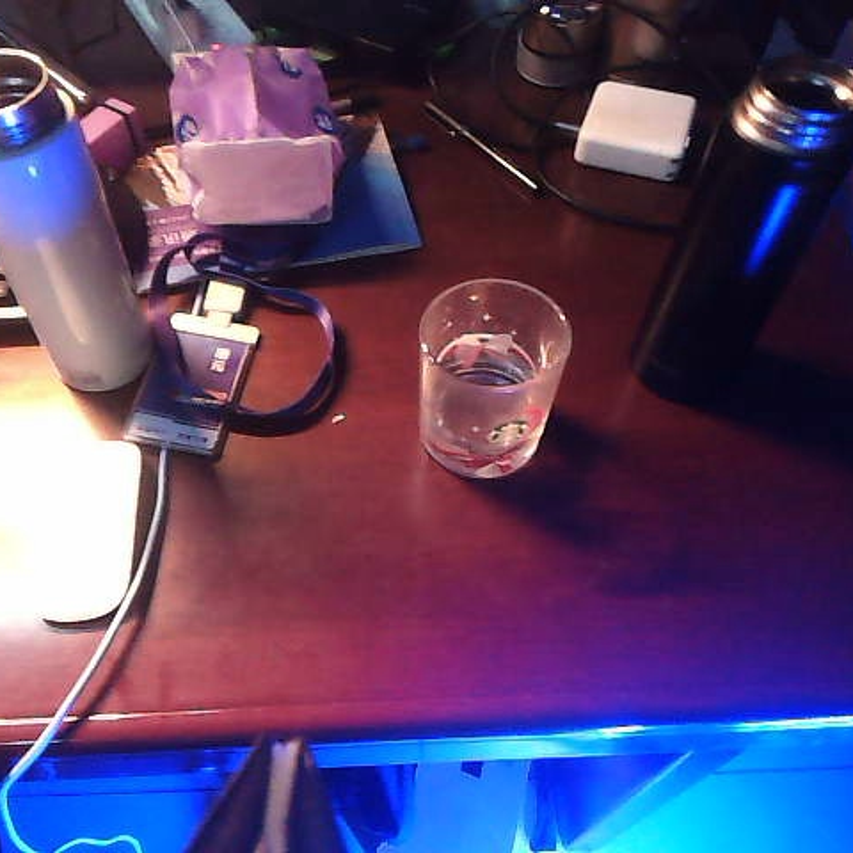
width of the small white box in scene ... 7.7 centimeters
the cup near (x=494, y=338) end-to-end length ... 11.3 centimeters
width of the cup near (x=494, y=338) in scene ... 7.0 centimeters
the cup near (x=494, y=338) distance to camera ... 45.8 centimeters
